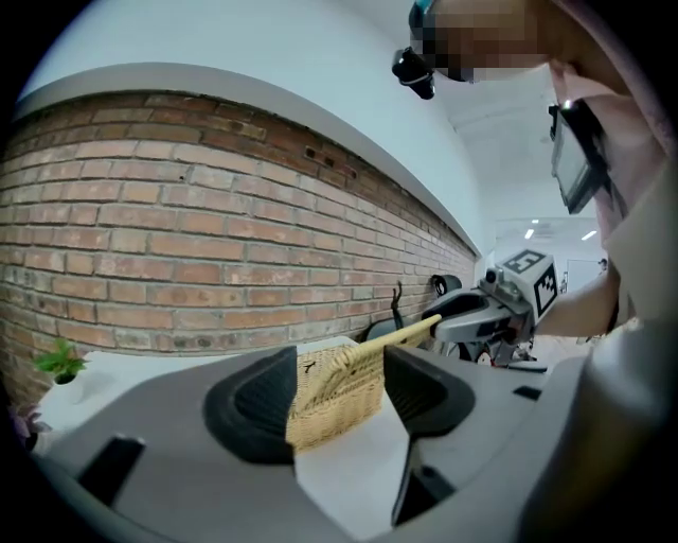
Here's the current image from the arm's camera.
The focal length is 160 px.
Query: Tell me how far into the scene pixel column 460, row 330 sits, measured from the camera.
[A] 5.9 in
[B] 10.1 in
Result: [A]
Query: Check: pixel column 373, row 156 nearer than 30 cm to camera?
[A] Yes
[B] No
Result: [B]
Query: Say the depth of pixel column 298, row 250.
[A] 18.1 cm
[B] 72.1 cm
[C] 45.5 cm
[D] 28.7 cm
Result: [C]
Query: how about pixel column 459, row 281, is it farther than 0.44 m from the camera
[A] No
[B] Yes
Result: [B]
